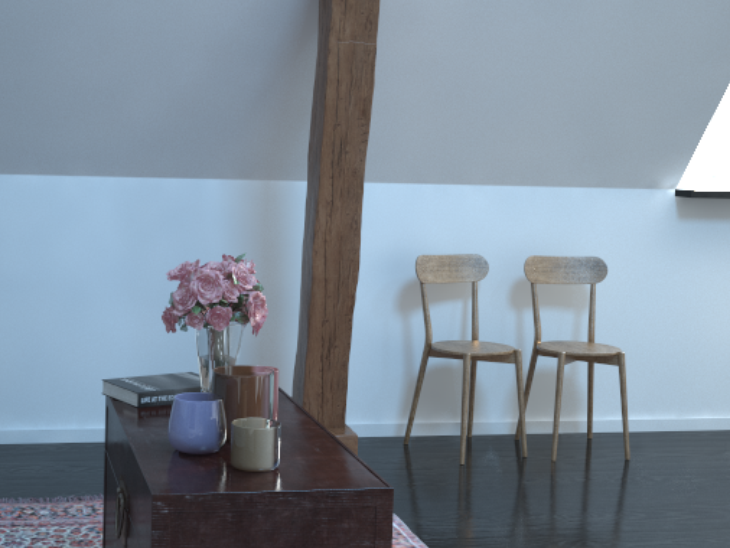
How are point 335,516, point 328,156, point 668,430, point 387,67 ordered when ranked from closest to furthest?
1. point 335,516
2. point 328,156
3. point 387,67
4. point 668,430

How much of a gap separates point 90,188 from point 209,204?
433mm

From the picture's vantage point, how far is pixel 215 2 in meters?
4.01

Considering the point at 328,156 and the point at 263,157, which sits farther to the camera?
the point at 263,157

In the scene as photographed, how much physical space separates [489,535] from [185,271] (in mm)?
1388

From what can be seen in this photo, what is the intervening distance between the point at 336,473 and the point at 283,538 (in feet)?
0.58

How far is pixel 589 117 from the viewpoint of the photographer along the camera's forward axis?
15.4 feet

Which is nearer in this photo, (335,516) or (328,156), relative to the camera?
(335,516)

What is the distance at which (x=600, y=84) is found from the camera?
460 cm

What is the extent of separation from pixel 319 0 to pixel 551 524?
174cm

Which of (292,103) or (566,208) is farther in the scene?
(566,208)

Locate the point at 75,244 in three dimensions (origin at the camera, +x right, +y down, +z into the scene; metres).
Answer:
(-1.02, -0.10, 4.45)

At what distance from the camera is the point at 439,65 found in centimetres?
439

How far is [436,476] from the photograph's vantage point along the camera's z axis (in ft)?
14.1

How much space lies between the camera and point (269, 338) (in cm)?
469

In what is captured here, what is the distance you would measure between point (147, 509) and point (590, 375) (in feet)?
9.67

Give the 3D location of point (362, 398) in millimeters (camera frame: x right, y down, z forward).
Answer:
(-11, 464, 4818)

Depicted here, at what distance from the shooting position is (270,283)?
467cm

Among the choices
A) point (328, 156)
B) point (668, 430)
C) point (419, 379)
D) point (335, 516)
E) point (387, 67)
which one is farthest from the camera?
point (668, 430)

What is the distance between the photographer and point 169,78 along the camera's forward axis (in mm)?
4198

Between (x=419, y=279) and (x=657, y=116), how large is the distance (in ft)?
3.51

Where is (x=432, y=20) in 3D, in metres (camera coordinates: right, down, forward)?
(0.22, -0.84, 4.24)

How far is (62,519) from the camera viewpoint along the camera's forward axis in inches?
142
